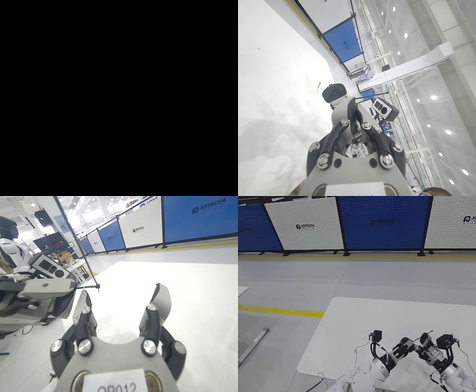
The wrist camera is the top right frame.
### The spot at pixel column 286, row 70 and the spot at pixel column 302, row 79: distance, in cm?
Looks like 6.2 cm.

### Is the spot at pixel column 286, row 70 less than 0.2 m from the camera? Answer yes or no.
No

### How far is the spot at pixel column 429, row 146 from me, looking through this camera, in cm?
The camera is 340.7 cm from the spot at pixel column 429, row 146.

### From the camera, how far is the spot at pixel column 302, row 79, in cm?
I'd estimate 33.2 cm.

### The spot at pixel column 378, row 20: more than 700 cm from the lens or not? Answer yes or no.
No

